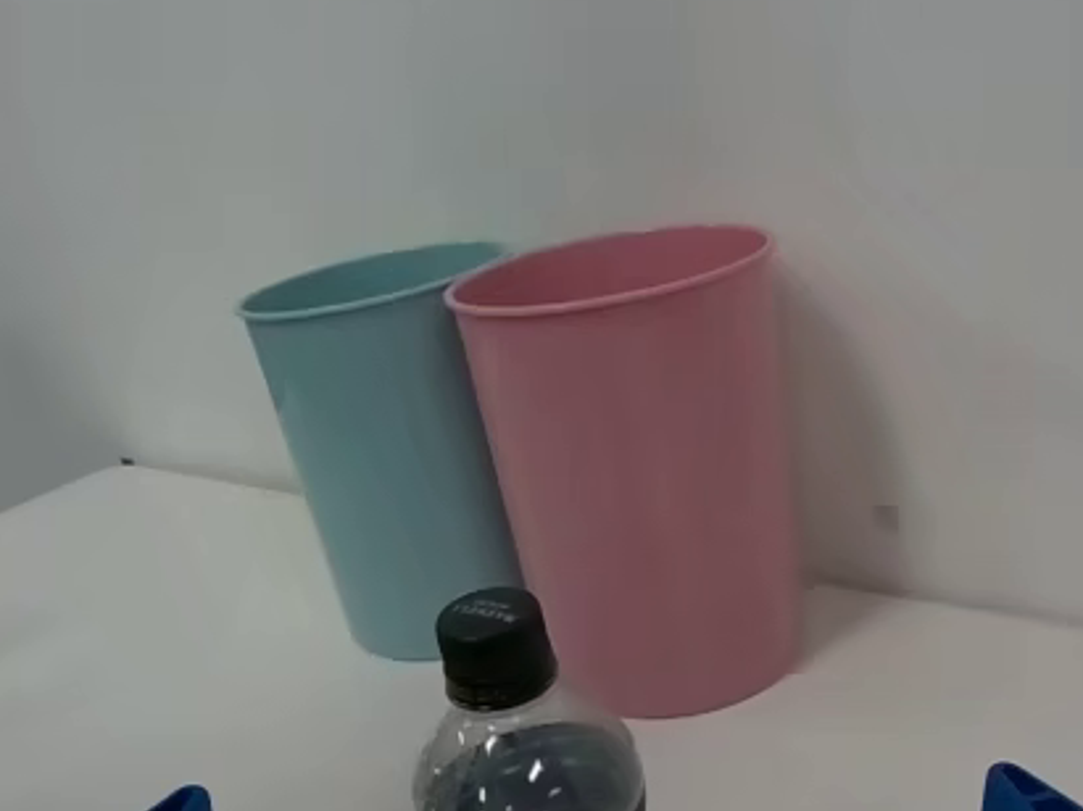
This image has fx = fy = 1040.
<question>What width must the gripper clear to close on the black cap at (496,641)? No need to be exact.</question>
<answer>approximately 30mm</answer>
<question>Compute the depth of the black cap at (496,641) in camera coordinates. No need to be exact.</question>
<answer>approximately 278mm</answer>
